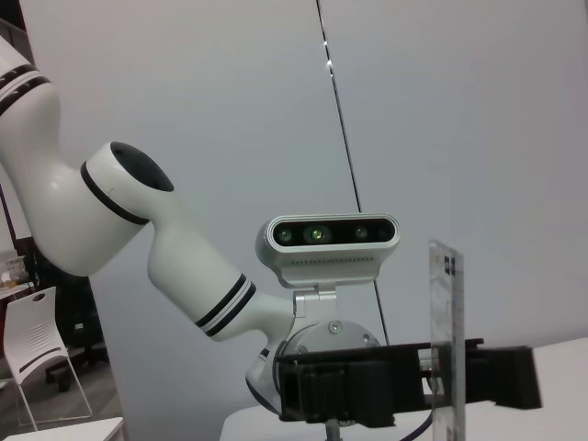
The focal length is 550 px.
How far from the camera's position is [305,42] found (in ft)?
2.590

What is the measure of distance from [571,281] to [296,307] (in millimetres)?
543

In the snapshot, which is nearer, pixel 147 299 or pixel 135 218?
pixel 135 218

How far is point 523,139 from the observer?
800 millimetres

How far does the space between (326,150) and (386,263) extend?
0.617 ft

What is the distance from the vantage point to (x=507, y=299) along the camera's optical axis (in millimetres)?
828

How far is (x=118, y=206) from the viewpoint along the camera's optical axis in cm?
41.7

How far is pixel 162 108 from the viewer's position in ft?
2.585

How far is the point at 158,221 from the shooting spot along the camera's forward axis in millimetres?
432

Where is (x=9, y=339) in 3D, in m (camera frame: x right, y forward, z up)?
(-1.249, 2.416, -0.506)

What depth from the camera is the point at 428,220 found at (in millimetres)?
812

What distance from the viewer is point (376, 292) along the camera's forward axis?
82.7 centimetres

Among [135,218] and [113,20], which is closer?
[135,218]

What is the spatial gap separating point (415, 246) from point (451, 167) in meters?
0.125

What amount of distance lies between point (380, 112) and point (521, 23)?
0.229 metres

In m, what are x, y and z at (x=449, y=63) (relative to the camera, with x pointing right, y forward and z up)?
(0.211, 0.791, 0.223)
